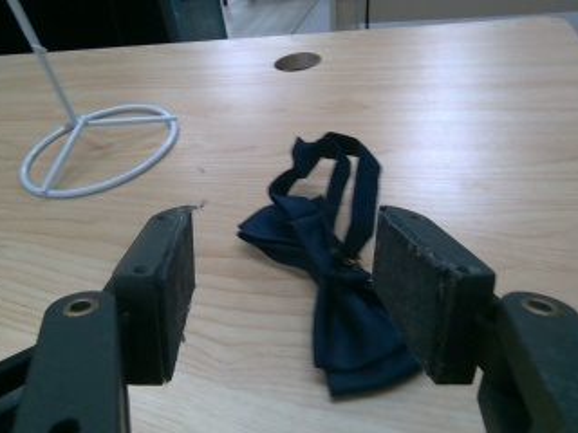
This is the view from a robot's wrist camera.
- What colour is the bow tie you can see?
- The bow tie is dark navy blue.
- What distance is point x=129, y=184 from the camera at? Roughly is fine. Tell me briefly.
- 11 inches or so.
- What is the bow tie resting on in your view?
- The bow tie is resting on the wooden table.
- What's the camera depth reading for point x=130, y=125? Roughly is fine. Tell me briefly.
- Roughly 14 inches from the viewpoint.
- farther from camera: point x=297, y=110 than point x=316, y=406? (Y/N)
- Y.
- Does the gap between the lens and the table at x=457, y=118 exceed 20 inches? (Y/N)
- N.
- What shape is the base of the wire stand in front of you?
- The base of the wire stand is a round ring.
